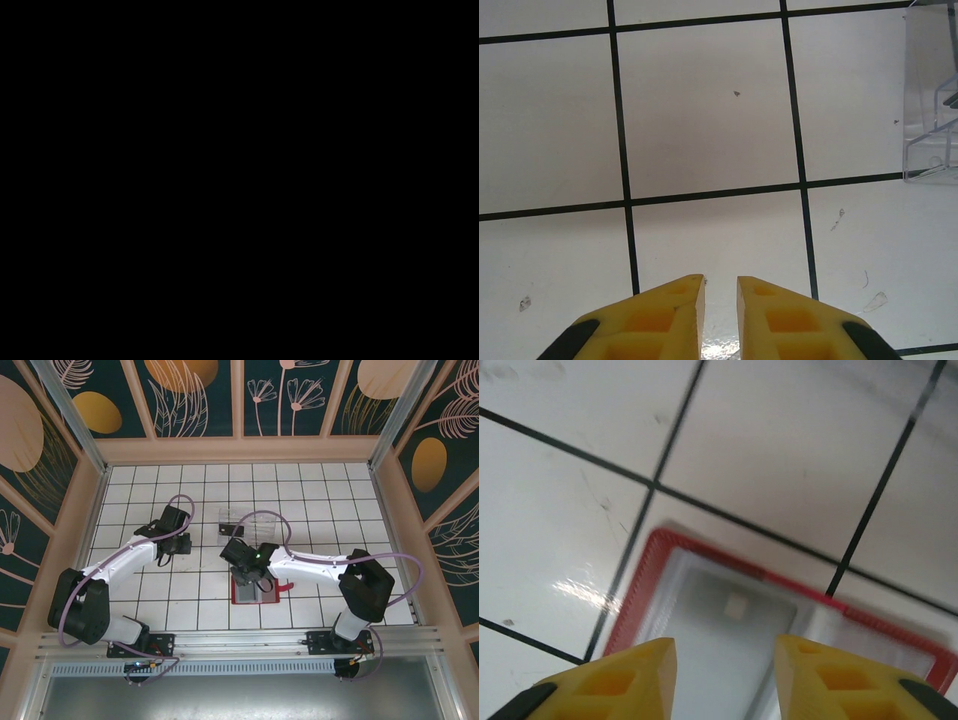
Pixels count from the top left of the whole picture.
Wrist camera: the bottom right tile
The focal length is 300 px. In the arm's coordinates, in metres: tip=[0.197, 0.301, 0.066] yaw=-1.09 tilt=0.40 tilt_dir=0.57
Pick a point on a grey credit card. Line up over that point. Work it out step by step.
Grey credit card: pixel (726, 637)
Going straight down, the gripper lands at: (727, 607)
Gap right in the picture ≈ -0.001 m
Gap up in the picture ≈ -0.015 m
Picture right, in the arm's axes = (cos(yaw), sin(yaw)) = (cos(-1.09), sin(-1.09)) = (0.462, -0.887)
Picture up, in the arm's axes = (-sin(yaw), cos(yaw)) = (0.887, 0.462)
Move = gap right * picture right + gap up * picture up = -0.001 * (0.462, -0.887) + (-0.015) * (0.887, 0.462) = (-0.014, -0.006) m
New position = tip + move = (0.197, 0.301) + (-0.014, -0.006) = (0.183, 0.295) m
Distance to move = sqrt((-0.014)^2 + (-0.006)^2) = 0.015 m
Lined up before the move (within 0.02 m)? 0.015 < 0.02, so yes
